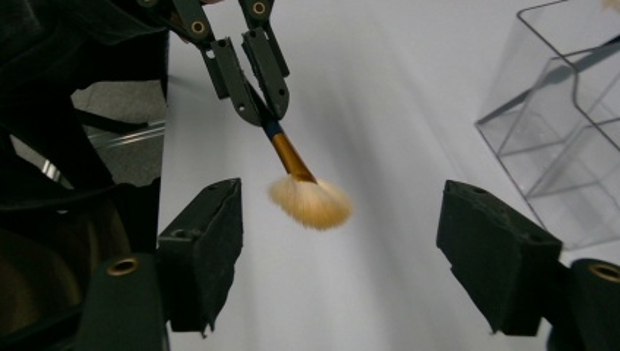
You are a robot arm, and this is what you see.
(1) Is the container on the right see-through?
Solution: Yes, it is see-through.
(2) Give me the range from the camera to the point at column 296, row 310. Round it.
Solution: 22 cm
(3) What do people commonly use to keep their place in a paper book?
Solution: A bookmark
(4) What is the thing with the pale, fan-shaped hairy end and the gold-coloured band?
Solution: A fan brush
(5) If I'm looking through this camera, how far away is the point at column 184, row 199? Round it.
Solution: 29 cm
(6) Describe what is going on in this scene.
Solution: A dark gripper at the top holds a fan-shaped brush with its pale bristles pointing down over a white surface. The jaws of the camera's own gripper show at the lower left and right. A clear, divided container stands on the right, and dark shapes and some floor are visible on the left.
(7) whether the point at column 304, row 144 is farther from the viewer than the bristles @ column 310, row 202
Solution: yes
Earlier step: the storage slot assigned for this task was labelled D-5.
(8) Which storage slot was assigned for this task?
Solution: Slot D-5
